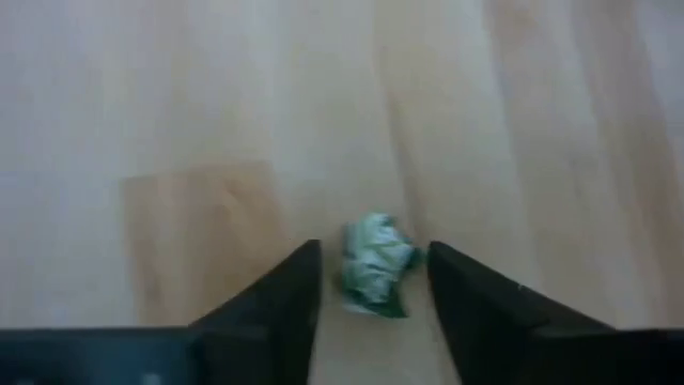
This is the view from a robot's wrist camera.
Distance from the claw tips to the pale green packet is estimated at 6 mm.
